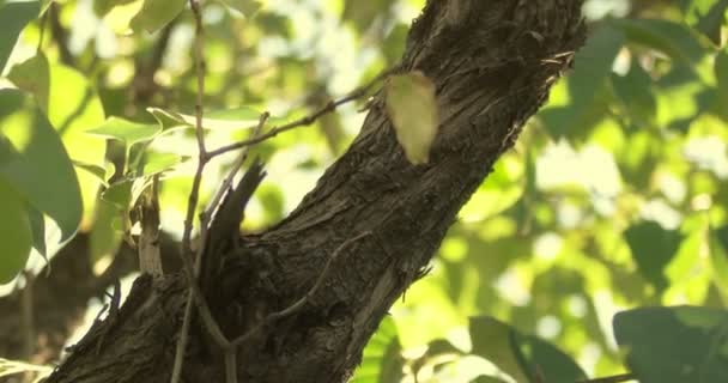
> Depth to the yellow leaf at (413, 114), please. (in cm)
about 90.6 cm
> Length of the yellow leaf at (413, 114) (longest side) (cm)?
about 5.1 cm
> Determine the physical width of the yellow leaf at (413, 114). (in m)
about 0.027 m
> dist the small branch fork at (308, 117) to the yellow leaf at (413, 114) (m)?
about 0.083 m
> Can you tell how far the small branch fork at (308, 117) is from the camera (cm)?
about 96.2 cm
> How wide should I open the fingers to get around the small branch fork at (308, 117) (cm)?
about 0.6 cm
